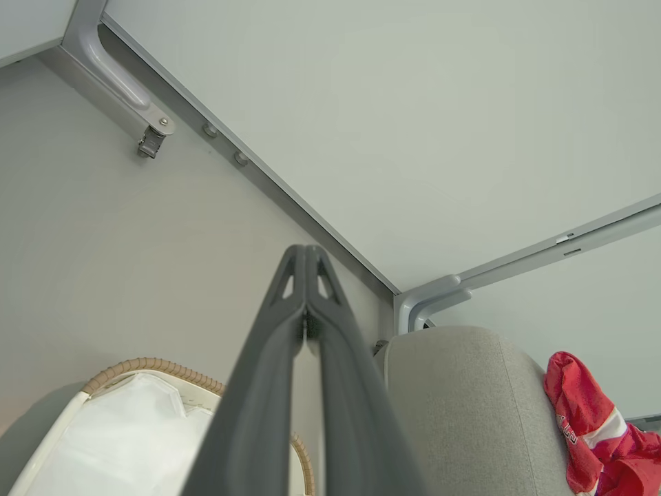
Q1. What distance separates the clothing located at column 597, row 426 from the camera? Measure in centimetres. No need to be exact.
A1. About 54 cm from the camera.

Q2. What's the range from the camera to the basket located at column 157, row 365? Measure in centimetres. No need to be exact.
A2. Estimated at 32 cm.

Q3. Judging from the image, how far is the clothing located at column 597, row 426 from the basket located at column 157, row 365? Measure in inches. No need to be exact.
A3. Best guess: 26 in.

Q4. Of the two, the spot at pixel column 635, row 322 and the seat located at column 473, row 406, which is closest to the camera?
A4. The seat located at column 473, row 406 sits closer.

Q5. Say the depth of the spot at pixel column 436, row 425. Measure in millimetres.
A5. Maybe 579 mm.

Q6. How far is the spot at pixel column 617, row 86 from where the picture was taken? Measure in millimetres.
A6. Maybe 606 mm.

